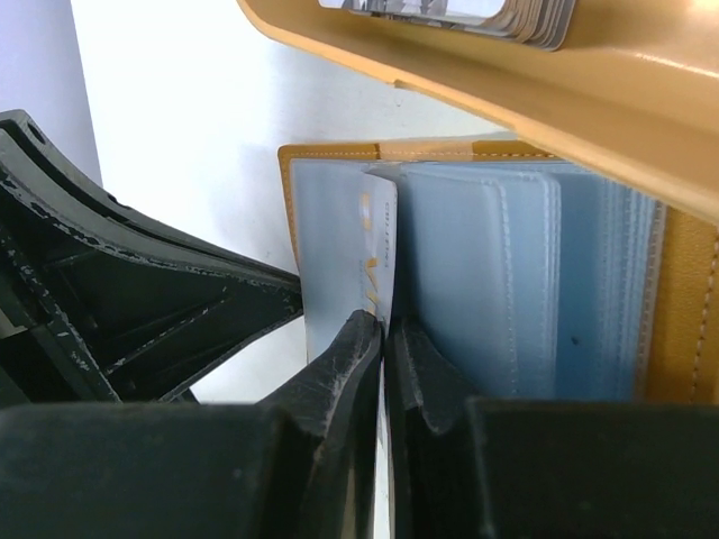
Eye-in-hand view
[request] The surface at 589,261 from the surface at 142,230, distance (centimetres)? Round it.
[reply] It's about 15 centimetres.
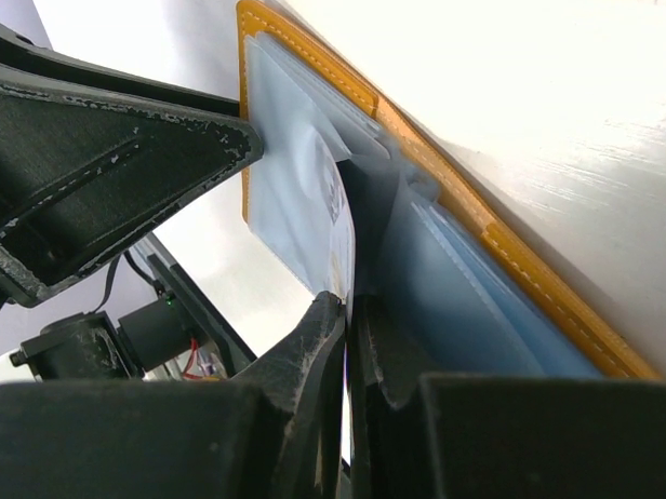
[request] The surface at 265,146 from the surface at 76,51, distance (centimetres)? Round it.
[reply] It's about 36 centimetres.
